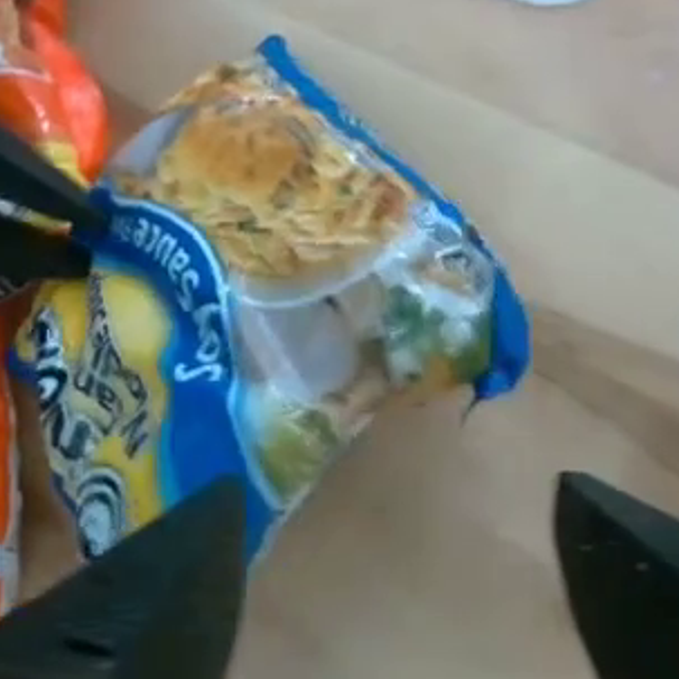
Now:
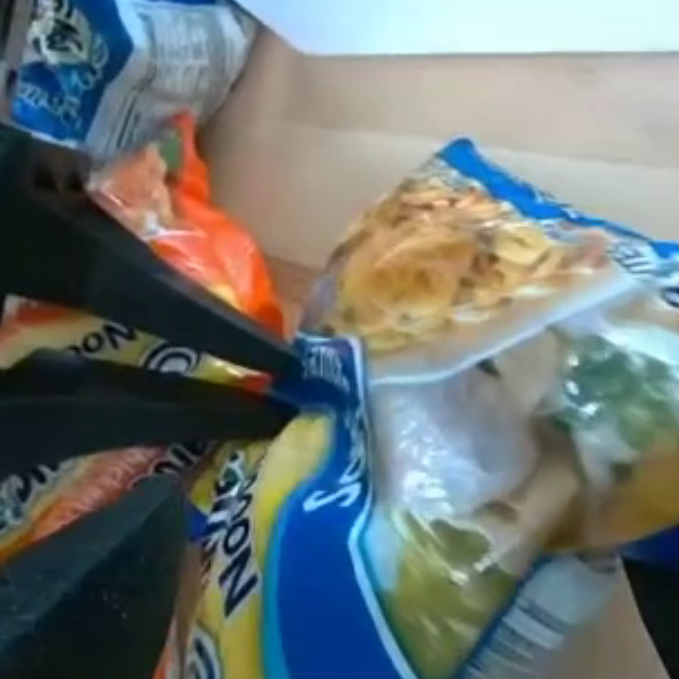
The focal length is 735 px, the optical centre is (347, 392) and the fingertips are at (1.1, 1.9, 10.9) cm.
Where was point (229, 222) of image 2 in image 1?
[79, 67]
